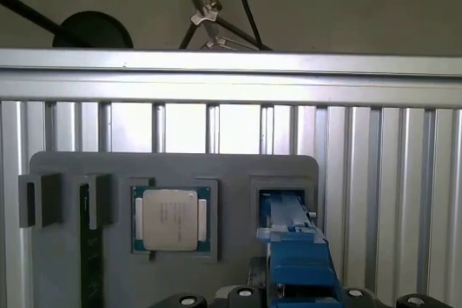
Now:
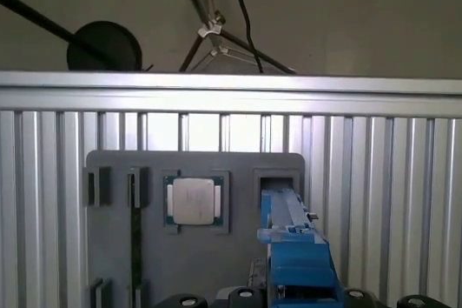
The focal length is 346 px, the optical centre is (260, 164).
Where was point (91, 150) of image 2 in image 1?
[37, 152]
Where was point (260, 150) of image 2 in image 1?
[259, 151]
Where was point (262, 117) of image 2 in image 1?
[263, 109]
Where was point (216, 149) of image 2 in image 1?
[202, 150]
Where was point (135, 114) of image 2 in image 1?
[95, 104]
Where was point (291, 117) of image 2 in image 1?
[300, 108]
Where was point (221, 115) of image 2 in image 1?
[208, 105]
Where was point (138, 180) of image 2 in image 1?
[94, 192]
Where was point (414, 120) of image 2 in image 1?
[461, 113]
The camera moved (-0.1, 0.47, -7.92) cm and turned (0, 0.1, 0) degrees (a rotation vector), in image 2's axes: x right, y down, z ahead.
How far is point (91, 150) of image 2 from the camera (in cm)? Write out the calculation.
In image 1: (37, 152)
Lens distortion: small
Corrected for the turn = (37, 152) rotated by (0, -0.1, 0) degrees = (36, 152)
Shift in x = 36 − 91 = -55 px
Pixels from centre = 36 − 260 = -224 px
Depth = (focal length × move right − pixels from centre × move ahead) ÷ shift = (346 × (-0.1) − (-224) × (-7.92)) ÷ (-55) = (-34.6 − 1774.08) ÷ (-55) = -1808.68 ÷ (-55) = 32.9 cm
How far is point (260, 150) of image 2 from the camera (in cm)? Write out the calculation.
In image 1: (259, 151)
Lens distortion: small
Corrected for the turn = (259, 151) rotated by (0, -0.1, 0) degrees = (258, 151)
Shift in x = 258 − 260 = -2 px, too small to triangulate
Depth by eye ≈ 33.1 cm
